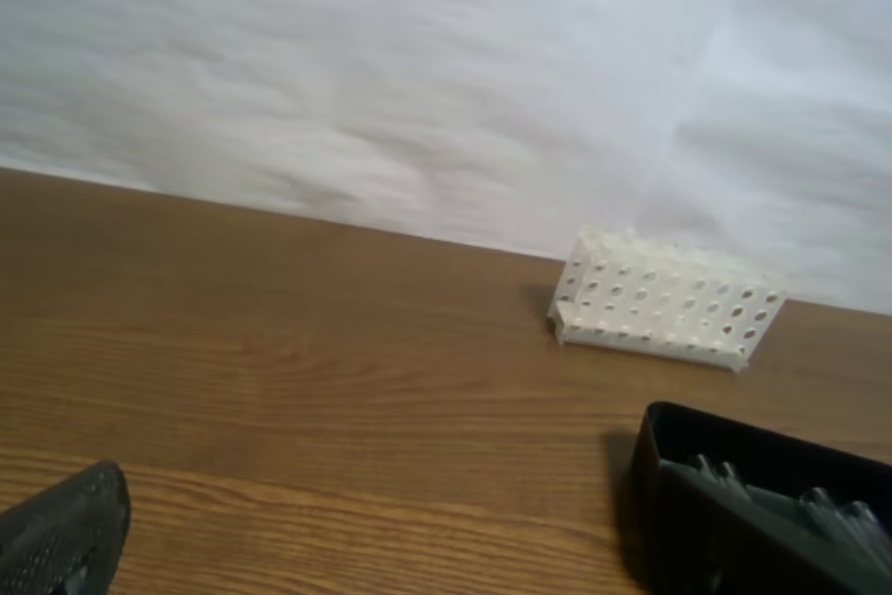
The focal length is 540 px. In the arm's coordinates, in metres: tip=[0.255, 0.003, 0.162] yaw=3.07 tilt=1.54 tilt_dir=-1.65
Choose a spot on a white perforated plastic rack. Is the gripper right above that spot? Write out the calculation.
White perforated plastic rack: pixel (654, 298)
Where the gripper would land: below the picture
Error right in the picture ≈ 0.233 m
Error up in the picture ≈ 0.353 m
Picture right, in the arm's axes = (cos(yaw), sin(yaw)) = (cos(3.07), sin(3.07)) = (-0.997, 0.072)
Picture up, in the arm's axes = (-sin(yaw), cos(yaw)) = (-0.072, -0.997)
Move = error right × picture right + error up × picture up = 0.233 × (-0.997, 0.072) + 0.353 × (-0.072, -0.997) = (-0.258, -0.335) m
New position = tip + move = (0.255, 0.003) + (-0.258, -0.335) = (-0.003, -0.332) m
Distance to move = √((-0.258)² + (-0.335)²) = 0.423 m
Lined up (within 0.02 m)? 0.423 ≥ 0.02, so no
